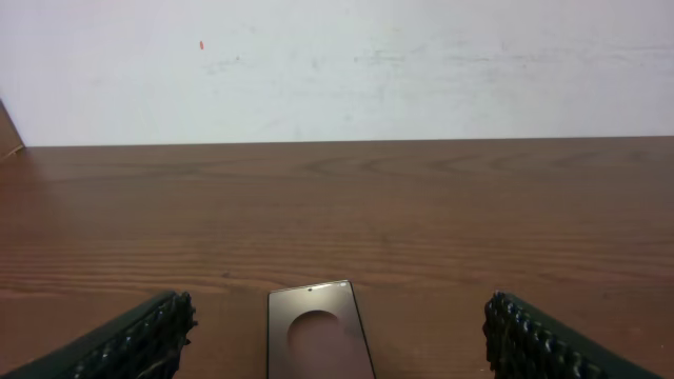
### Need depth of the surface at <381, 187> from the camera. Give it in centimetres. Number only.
47.1

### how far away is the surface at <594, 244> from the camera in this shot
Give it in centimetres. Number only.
36.7

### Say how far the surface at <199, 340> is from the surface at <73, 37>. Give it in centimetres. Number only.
50.8

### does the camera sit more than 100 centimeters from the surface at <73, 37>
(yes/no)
no

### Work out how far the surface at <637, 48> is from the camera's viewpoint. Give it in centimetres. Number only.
55.8

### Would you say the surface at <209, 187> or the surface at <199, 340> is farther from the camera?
surface at <209, 187>

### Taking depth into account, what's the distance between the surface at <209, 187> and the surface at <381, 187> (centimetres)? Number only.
23.9

